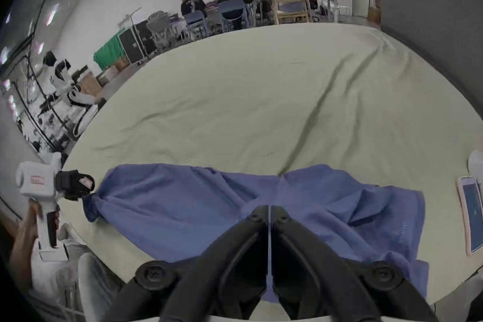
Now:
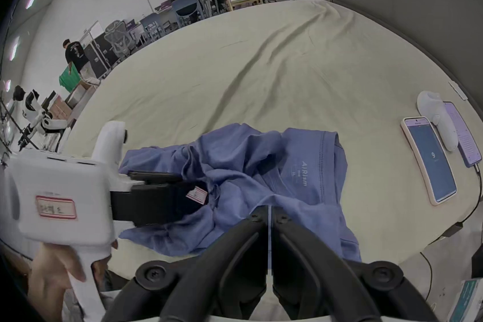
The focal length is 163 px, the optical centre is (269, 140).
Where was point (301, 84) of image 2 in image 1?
[380, 128]
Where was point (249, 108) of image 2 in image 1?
[333, 147]
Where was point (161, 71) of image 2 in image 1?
[214, 75]
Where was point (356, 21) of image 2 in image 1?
[412, 60]
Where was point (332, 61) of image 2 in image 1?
[402, 106]
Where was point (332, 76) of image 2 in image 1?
[405, 125]
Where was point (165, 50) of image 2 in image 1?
[215, 52]
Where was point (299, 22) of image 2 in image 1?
[361, 53]
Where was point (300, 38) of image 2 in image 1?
[368, 72]
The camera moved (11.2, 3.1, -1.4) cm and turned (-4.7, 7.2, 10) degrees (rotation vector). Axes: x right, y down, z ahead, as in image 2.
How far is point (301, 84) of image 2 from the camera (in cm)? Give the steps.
Same point in image 1: (380, 128)
Lens distortion: too large to triangulate
Depth by eye ≈ 31.4 cm
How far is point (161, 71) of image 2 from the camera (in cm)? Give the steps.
Same point in image 1: (214, 75)
Lens distortion: too large to triangulate
Depth by eye ≈ 50.4 cm
